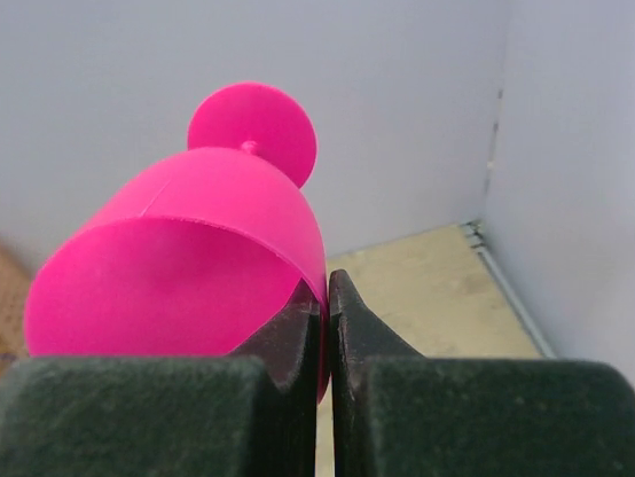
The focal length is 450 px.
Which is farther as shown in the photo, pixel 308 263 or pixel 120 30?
pixel 120 30

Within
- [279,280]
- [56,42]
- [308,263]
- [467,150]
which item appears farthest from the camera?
[467,150]

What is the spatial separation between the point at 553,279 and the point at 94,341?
696 millimetres

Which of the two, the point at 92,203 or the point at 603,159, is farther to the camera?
the point at 92,203

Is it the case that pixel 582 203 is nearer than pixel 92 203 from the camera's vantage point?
Yes

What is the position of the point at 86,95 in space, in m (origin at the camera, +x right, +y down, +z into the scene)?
(-0.297, -0.184, 0.579)

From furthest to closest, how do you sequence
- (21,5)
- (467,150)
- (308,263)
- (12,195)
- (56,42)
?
(467,150)
(12,195)
(56,42)
(21,5)
(308,263)

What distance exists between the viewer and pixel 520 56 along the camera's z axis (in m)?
0.616

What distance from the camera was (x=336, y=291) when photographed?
4.82 inches

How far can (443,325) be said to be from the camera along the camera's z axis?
0.758 metres

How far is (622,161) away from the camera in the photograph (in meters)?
0.471

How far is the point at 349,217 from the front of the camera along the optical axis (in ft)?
2.736

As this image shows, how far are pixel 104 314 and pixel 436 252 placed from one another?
77.7cm

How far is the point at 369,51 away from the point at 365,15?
1.92 inches

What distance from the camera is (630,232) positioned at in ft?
1.597

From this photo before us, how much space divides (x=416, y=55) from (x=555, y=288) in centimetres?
41.0

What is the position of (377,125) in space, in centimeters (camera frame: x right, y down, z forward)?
(9.6, -17.8, 70.7)

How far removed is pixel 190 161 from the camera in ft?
0.432

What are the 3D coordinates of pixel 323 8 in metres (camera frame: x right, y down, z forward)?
(0.008, -0.292, 0.564)

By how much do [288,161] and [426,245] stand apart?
658 mm

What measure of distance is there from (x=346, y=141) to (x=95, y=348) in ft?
2.029

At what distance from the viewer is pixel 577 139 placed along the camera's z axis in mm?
540

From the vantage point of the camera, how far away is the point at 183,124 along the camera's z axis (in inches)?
25.07
